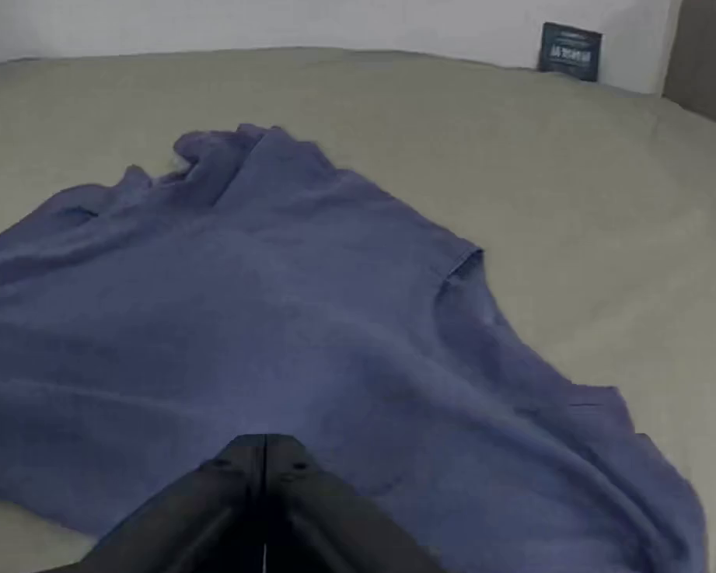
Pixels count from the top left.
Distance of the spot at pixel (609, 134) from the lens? 648 mm
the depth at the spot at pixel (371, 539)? 70 mm
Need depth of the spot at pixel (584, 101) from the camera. 780 mm
